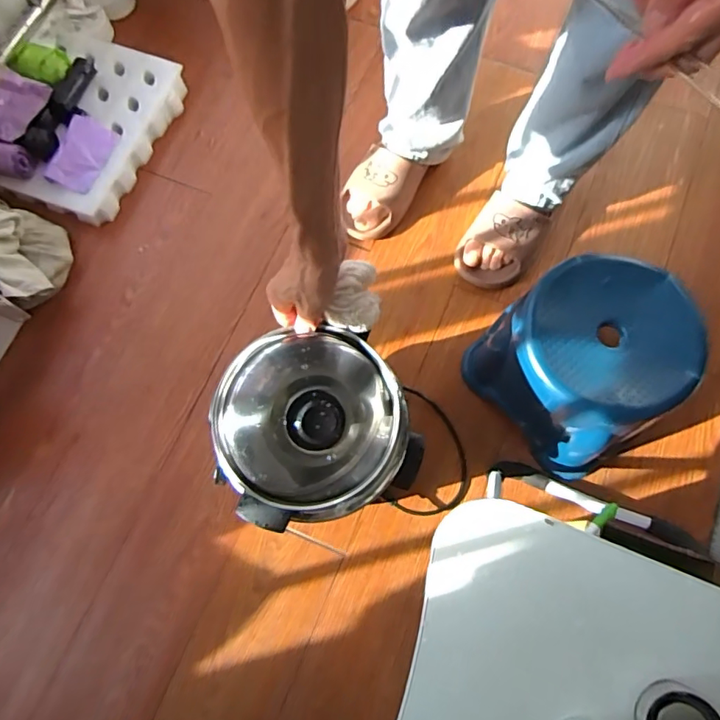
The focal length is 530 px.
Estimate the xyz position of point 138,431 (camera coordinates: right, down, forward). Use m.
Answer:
(-0.336, 0.108, 0.797)

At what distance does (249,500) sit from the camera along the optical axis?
1.835 ft

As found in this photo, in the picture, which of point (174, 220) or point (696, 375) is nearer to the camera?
point (696, 375)

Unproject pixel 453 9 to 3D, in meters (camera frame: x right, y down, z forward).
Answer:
(0.104, -0.390, 0.584)

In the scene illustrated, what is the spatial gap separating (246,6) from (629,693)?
63.8 cm

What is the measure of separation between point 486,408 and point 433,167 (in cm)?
42.6

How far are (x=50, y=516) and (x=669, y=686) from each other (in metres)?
0.79

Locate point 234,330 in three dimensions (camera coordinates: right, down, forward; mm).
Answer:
(-201, -48, 841)

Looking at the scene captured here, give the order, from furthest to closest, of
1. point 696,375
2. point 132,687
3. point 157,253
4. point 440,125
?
point 157,253 → point 440,125 → point 132,687 → point 696,375

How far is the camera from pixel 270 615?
27.85 inches

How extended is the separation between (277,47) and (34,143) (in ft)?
2.39

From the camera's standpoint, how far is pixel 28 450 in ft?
2.59

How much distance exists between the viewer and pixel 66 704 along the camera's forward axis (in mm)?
675

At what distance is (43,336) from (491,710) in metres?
0.81

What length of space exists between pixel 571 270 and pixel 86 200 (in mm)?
773

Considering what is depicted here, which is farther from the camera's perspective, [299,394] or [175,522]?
[175,522]

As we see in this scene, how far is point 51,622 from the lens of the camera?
28.17 inches

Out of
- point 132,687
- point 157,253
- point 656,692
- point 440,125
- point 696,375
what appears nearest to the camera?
point 656,692

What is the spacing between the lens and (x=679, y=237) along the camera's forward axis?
86.3cm

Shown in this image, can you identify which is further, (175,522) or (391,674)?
(175,522)

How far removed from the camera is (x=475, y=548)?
0.53 metres

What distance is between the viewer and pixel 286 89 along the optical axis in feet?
1.19

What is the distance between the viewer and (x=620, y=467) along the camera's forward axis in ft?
2.47
